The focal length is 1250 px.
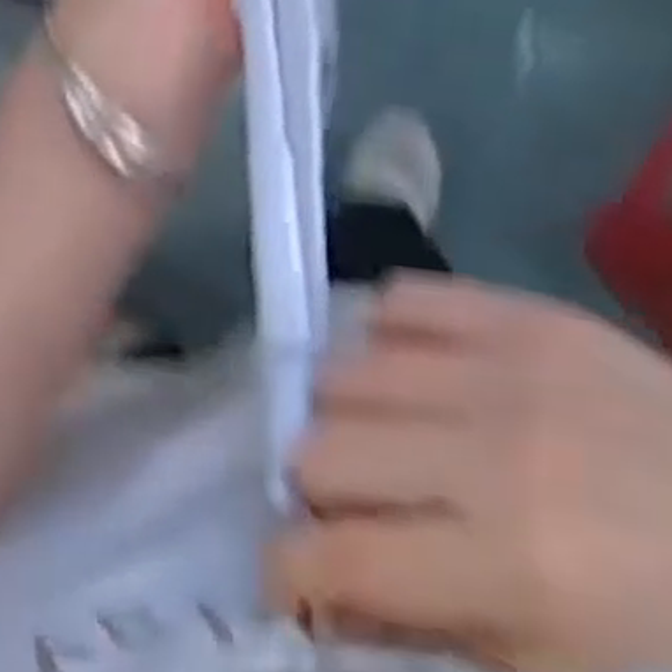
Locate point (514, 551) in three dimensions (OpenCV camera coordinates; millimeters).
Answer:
(36, 44, 262)

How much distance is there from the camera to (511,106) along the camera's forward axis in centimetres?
144.2

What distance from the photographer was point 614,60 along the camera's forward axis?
1.377 metres

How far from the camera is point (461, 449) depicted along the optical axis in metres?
0.270

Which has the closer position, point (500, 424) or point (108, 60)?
point (500, 424)

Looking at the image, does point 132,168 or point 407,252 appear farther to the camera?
point 407,252

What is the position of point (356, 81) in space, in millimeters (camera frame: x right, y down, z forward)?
(23, -308, 1526)

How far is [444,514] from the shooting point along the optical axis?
10.64 inches

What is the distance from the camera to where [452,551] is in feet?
0.884

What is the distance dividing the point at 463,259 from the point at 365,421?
125.2 cm

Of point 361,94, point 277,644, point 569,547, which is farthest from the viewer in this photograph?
point 361,94

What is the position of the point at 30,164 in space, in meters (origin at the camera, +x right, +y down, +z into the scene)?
(-0.083, -0.047, 0.333)

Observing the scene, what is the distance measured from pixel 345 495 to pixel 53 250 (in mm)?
119

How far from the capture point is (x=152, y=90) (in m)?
0.331

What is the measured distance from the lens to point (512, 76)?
1.432 meters

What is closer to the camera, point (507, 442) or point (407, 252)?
point (507, 442)

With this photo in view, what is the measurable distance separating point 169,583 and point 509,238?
119.1cm

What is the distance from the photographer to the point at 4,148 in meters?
0.332

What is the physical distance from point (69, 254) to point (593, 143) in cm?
114.3

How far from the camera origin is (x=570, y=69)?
1402 mm

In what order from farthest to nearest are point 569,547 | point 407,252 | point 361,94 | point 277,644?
point 361,94, point 407,252, point 277,644, point 569,547

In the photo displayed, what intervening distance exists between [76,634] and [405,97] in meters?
1.266

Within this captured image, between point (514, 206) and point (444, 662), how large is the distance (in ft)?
3.956
